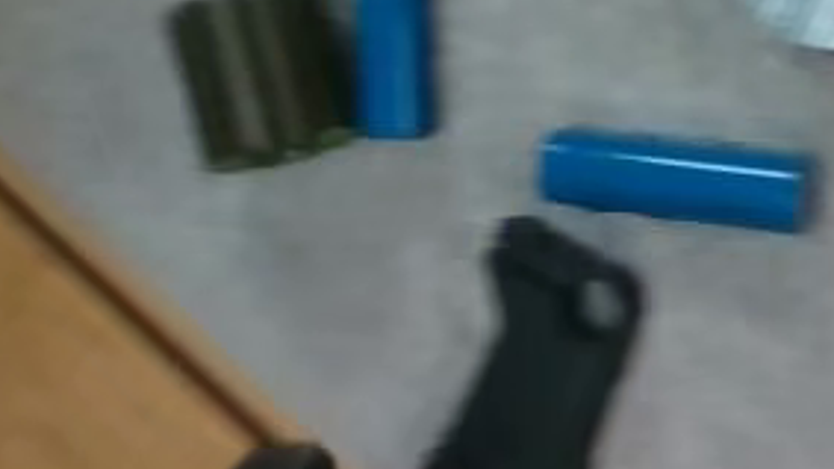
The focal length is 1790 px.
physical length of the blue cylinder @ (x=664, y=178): 66 mm
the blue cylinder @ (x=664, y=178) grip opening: 18 mm
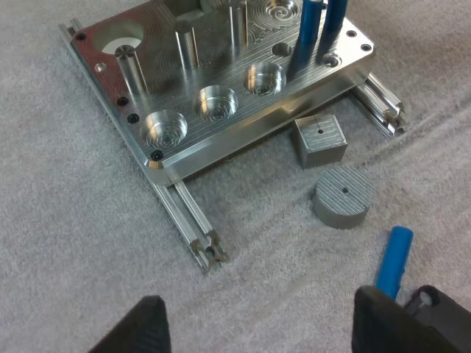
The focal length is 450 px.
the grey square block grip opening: 47 mm
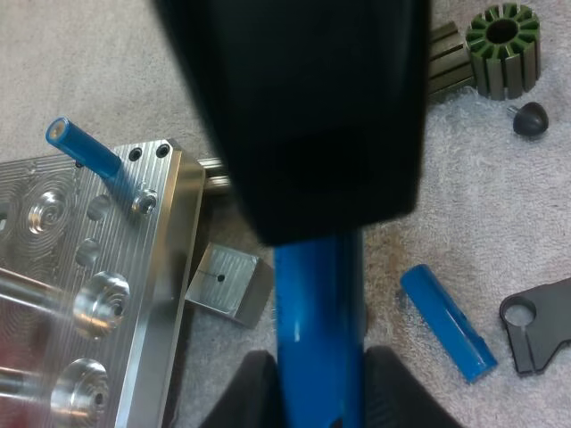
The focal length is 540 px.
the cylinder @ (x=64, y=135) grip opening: 17 mm
